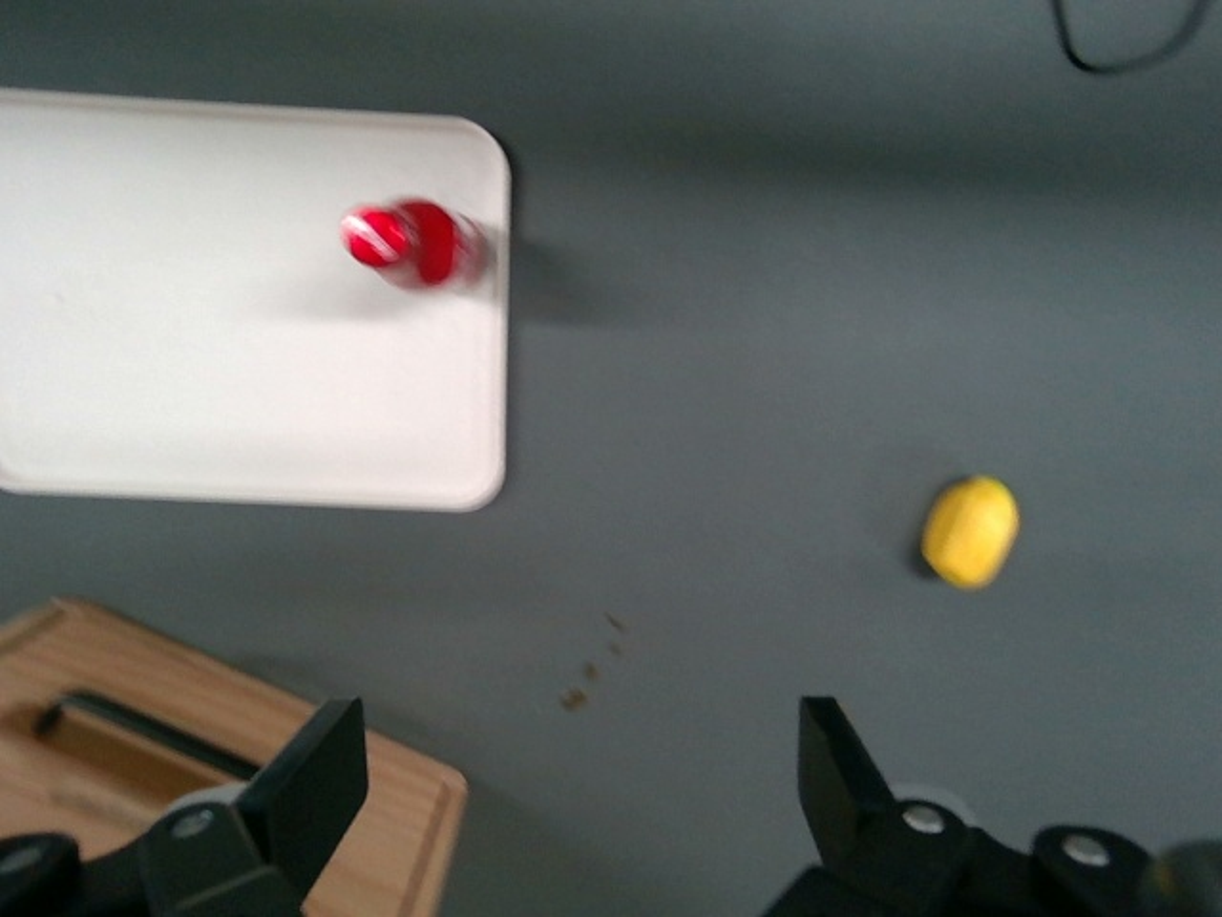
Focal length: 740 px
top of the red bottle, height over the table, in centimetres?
18.2 cm

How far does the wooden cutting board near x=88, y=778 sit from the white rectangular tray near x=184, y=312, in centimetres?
30.1 cm

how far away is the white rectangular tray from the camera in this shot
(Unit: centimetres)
50.9 cm

